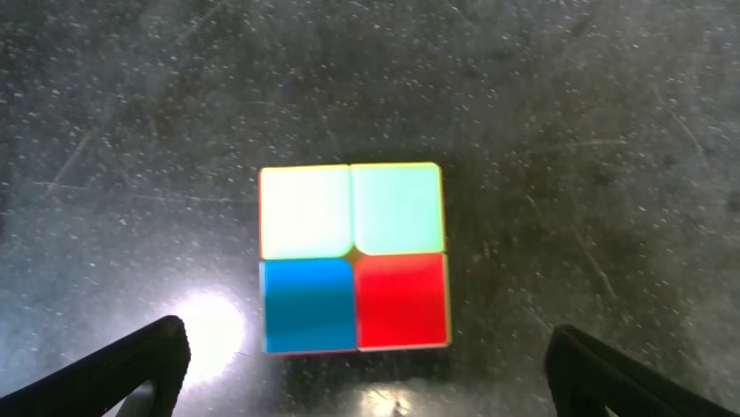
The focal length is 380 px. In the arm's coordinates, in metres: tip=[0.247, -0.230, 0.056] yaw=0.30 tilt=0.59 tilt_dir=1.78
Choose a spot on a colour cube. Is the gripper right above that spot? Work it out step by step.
Colour cube: pixel (353, 268)
Spot straight below the gripper: (367, 321)
Offset right in the image ≈ -0.004 m
Offset up in the image ≈ 0.016 m
Image right, in the arm's axes = (cos(yaw), sin(yaw)) = (cos(0.30), sin(0.30)) = (0.955, 0.296)
Image up, in the arm's axes = (-sin(yaw), cos(yaw)) = (-0.296, 0.955)
Move = offset right × image right + offset up × image up = -0.004 × (0.955, 0.296) + 0.016 × (-0.296, 0.955) = (-0.009, 0.014) m
Goal = tip + move = (0.247, -0.230) + (-0.009, 0.014) = (0.238, -0.216) m
Length of the move = √((-0.009)² + 0.014²) = 0.017 m
Lined up (within 0.02 m)? 0.017 < 0.02, so yes
